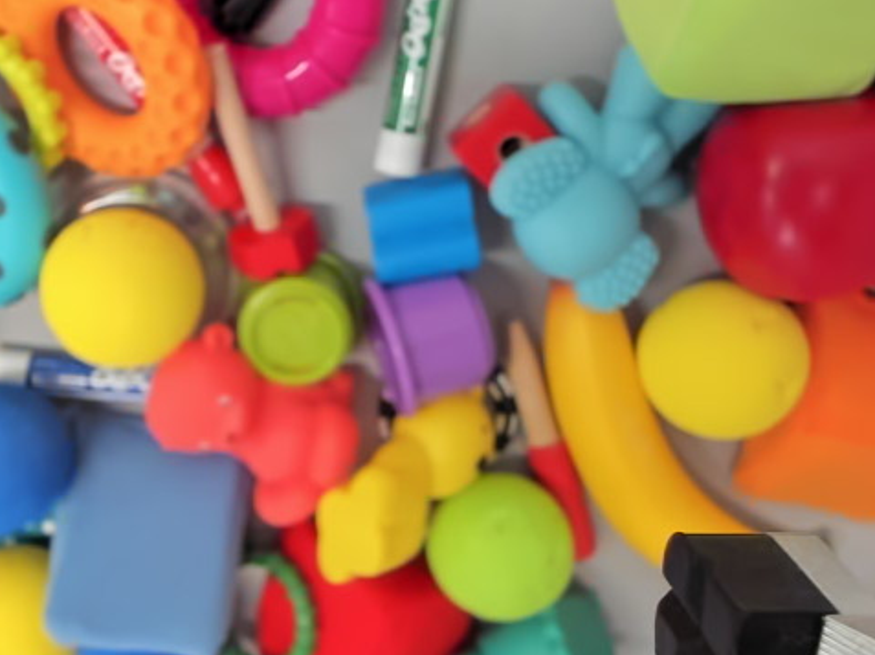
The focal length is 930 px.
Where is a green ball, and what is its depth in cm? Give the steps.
Location: (501, 534)
Edge pixels: (462, 492), (543, 610)
Size in pixels = √((543 - 462)² + (610 - 492)²) = 143 px
True size ≈ 5.7 cm
Depth = focal length × true size / size in pixels = 930 × 5.7 / 143 = 37.1 cm
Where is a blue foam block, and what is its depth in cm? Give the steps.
Location: (151, 520)
Edge pixels: (57, 523), (240, 551)
Size in pixels = √((240 - 57)² + (551 - 523)²) = 185 px
True size ≈ 7.7 cm
Depth = focal length × true size / size in pixels = 930 × 7.7 / 185 = 38.7 cm
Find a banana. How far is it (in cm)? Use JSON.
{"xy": [631, 470], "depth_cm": 38.0}
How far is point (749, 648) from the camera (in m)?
0.09
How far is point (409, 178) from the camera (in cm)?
36.7
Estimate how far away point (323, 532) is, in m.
0.38
